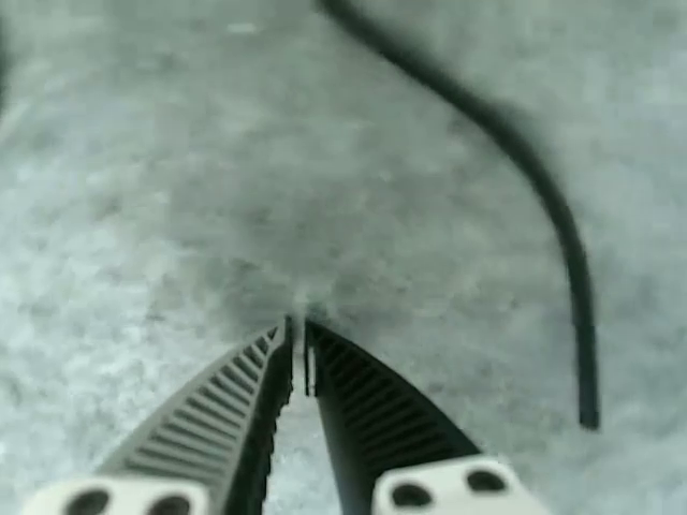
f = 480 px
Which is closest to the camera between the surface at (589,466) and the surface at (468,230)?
surface at (468,230)
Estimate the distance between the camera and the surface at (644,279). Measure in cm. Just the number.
11.6
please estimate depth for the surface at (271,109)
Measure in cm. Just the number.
9.6
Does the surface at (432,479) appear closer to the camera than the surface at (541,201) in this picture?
Yes
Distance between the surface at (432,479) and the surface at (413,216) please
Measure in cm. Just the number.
5.4
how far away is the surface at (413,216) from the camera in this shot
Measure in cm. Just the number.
10.7
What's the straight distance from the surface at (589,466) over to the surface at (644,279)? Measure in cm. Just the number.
6.1
